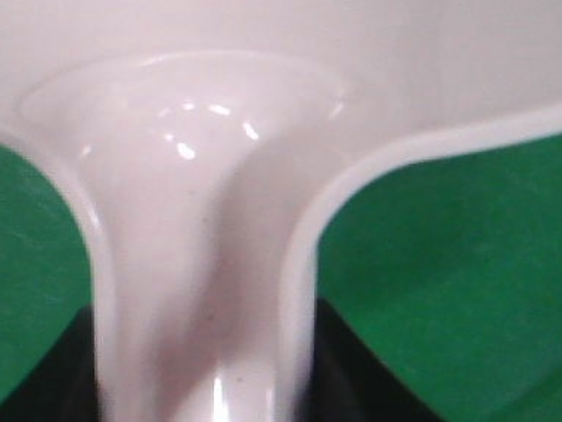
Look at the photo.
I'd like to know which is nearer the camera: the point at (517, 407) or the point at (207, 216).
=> The point at (207, 216).
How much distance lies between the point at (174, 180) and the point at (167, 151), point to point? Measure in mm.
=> About 5 millimetres.
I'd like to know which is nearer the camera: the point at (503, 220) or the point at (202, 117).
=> The point at (202, 117).
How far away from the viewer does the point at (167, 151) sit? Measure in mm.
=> About 105 millimetres.
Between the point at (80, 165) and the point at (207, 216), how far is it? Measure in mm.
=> About 19 millimetres.
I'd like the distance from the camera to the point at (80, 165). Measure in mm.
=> About 98 millimetres.
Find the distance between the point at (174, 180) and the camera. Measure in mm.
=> About 103 millimetres.
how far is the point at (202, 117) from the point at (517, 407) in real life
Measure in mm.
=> About 151 millimetres.
